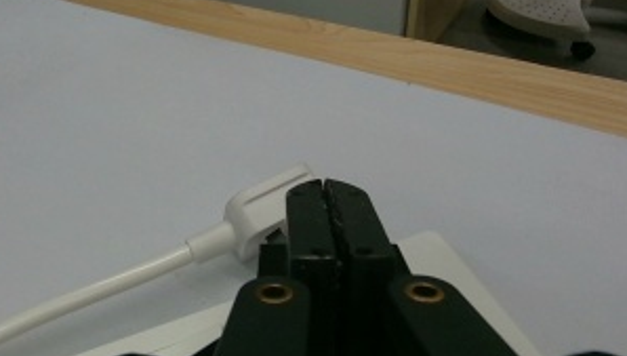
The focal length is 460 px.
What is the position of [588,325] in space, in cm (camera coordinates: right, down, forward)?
(9.3, 5.0, 15.9)

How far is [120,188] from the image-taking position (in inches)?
8.52

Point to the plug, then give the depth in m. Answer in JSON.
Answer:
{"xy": [264, 207], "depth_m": 0.158}

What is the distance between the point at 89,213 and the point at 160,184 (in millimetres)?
35

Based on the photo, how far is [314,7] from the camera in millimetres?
1466

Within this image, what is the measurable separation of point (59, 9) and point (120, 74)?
0.501 ft

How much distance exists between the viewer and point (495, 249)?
0.185m

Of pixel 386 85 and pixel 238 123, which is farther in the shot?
pixel 386 85

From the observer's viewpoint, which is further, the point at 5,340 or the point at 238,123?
the point at 238,123

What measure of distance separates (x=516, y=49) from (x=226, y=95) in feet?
5.070

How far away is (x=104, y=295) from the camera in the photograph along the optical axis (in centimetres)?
14.9

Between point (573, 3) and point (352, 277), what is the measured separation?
6.149 ft

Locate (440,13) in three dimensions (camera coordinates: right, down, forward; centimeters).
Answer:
(42.7, -55.3, 158.4)

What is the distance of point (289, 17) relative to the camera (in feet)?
1.335

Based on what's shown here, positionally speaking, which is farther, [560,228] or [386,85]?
[386,85]

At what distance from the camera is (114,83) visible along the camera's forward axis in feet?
0.959

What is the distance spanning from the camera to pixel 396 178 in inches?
8.53

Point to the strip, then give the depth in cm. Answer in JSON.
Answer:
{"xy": [457, 264], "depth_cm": 14.9}

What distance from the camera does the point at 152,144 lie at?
24.1cm
